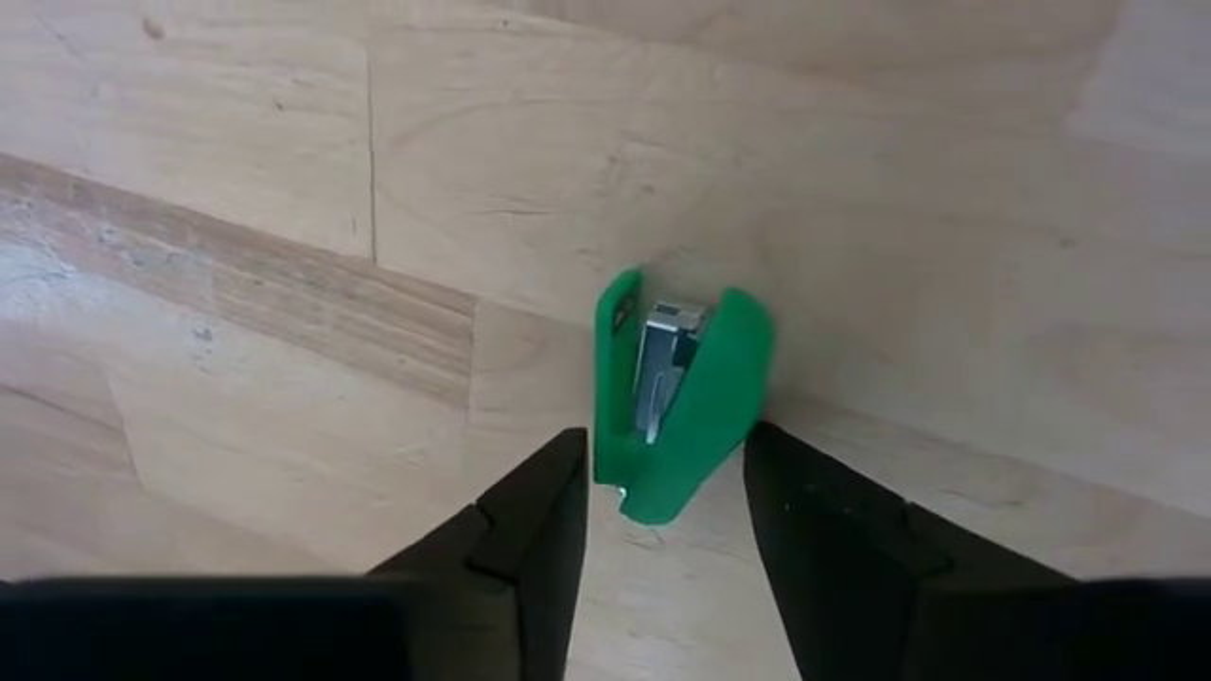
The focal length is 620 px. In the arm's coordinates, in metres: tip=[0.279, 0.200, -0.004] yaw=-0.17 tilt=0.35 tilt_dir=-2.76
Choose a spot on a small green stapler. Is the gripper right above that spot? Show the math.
Small green stapler: at (676, 396)
Spot straight below the gripper: (666, 449)
Error right in the picture ≈ 0.002 m
Error up in the picture ≈ 0.018 m
Picture right, in the arm's axes = (cos(yaw), sin(yaw)) = (cos(-0.17), sin(-0.17)) = (0.986, -0.169)
Picture up, in the arm's axes = (-sin(yaw), cos(yaw)) = (0.169, 0.986)
Move = error right * picture right + error up * picture up = 0.002 * (0.986, -0.169) + 0.018 * (0.169, 0.986) = (0.005, 0.017) m
Target = tip + move = (0.279, 0.200) + (0.005, 0.017) = (0.284, 0.217) m
Distance to move = sqrt(0.005^2 + 0.017^2) = 0.018 m
Lined up (within 0.02 m)? 0.018 < 0.02, so yes
